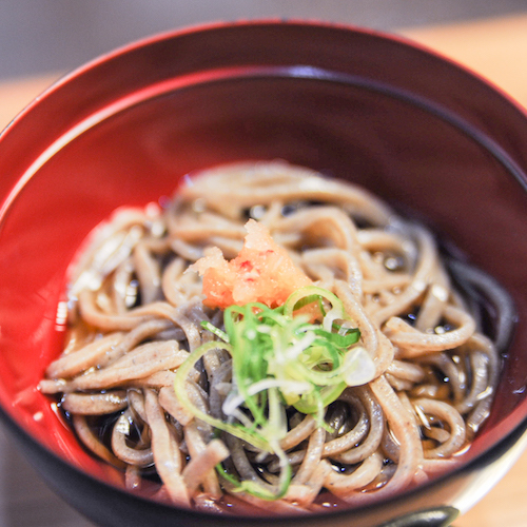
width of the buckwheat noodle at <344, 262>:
3.7 inches.
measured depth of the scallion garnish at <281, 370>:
5.7 inches.
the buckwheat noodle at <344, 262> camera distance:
7.0 inches.
